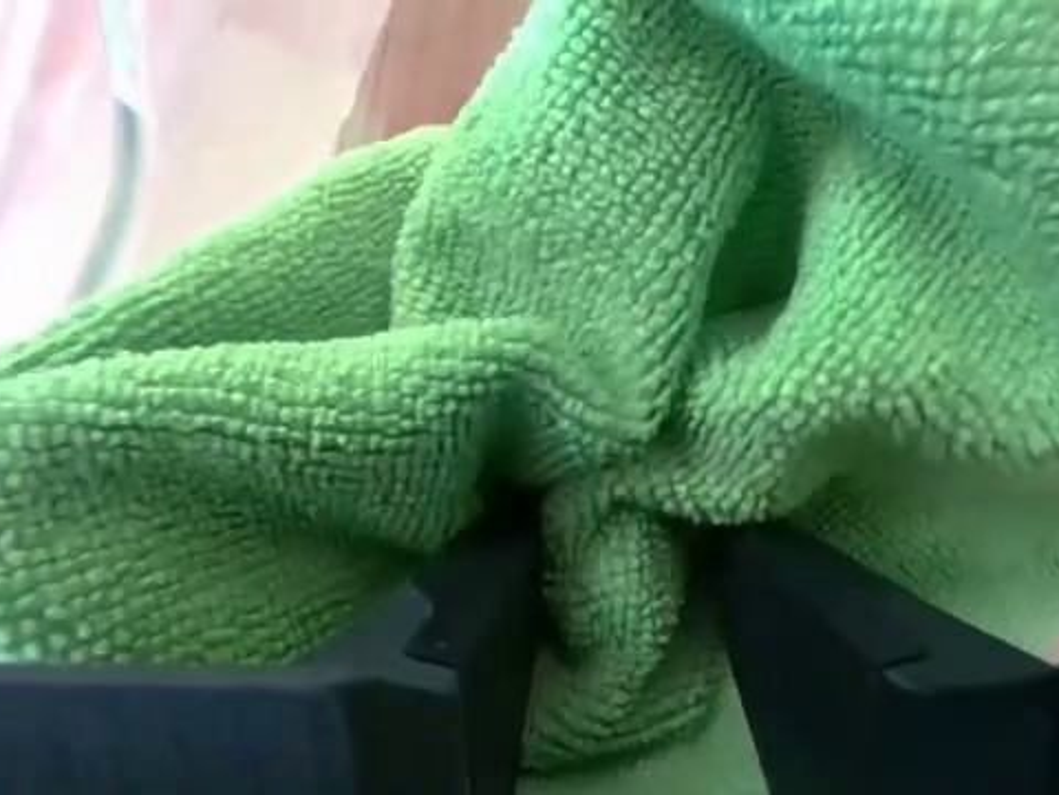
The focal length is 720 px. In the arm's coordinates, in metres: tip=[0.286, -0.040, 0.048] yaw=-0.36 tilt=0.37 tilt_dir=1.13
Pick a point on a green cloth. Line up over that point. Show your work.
Green cloth: at (768, 277)
Going straight down, the gripper lands at: (636, 528)
Error right in the image ≈ 0.016 m
Error up in the image ≈ 0.036 m
Image right, in the arm's axes = (cos(yaw), sin(yaw)) = (cos(-0.36), sin(-0.36)) = (0.936, -0.352)
Image up, in the arm's axes = (-sin(yaw), cos(yaw)) = (0.352, 0.936)
Move = error right × image right + error up × image up = 0.016 × (0.936, -0.352) + 0.036 × (0.352, 0.936) = (0.028, 0.028) m
New position = tip + move = (0.286, -0.040) + (0.028, 0.028) = (0.314, -0.012) m
Distance to move = √(0.028² + 0.028²) = 0.040 m
Lined up before the move (within 0.02 m)? 0.040 ≥ 0.02, so no
